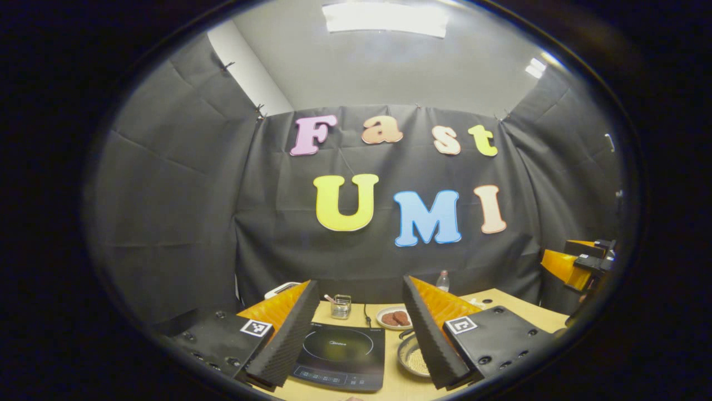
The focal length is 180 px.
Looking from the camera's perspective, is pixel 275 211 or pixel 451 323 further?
pixel 275 211

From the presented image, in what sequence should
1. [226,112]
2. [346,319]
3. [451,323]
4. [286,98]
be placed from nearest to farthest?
[451,323], [346,319], [226,112], [286,98]

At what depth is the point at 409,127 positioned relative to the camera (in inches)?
39.81

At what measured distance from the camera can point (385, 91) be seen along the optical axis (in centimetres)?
200.3

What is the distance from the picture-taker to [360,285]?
83.4 centimetres

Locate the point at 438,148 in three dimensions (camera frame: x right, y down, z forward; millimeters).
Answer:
(498, -379, 947)

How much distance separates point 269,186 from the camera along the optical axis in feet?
3.215

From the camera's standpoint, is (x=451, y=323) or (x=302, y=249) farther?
(x=302, y=249)

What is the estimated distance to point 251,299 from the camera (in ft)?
2.714

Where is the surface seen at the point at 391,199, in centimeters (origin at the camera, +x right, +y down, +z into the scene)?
(18.7, -2.7, 92.1)

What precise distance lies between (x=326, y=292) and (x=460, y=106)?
302.8 cm

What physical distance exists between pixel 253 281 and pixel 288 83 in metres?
2.684

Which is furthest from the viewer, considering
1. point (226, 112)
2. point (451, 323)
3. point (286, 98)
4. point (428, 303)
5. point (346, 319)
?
point (286, 98)

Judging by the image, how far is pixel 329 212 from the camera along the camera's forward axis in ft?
3.018

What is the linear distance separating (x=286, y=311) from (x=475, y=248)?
95.0 centimetres

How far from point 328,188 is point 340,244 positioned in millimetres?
345

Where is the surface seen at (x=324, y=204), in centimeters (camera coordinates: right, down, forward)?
(-17.1, -0.1, 93.0)

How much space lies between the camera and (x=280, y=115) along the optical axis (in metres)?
1.171

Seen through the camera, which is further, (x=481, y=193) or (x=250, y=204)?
(x=250, y=204)

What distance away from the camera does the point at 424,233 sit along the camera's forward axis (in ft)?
2.788

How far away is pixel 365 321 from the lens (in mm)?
606

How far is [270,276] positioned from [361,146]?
1023 millimetres

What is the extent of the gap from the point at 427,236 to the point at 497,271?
0.491 m
